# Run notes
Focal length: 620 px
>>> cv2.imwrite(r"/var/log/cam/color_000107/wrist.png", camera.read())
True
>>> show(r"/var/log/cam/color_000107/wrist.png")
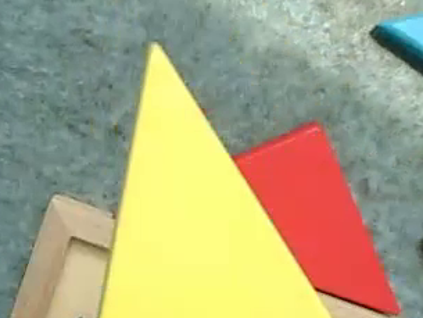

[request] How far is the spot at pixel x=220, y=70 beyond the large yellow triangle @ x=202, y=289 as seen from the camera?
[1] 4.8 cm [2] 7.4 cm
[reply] 2
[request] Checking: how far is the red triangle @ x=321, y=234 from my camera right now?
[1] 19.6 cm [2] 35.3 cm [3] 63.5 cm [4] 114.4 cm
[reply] 1
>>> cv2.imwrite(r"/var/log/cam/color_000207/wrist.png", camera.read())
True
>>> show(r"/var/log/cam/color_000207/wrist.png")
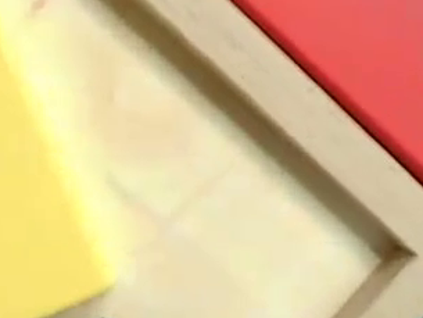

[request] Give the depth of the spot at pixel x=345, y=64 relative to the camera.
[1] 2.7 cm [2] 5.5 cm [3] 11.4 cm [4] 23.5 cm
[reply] 3
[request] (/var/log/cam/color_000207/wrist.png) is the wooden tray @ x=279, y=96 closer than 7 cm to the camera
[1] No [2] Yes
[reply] 1
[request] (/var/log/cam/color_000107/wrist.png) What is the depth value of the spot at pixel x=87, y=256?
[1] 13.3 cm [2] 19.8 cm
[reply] 2
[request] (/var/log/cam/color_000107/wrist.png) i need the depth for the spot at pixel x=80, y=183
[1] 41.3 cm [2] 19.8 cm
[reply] 2
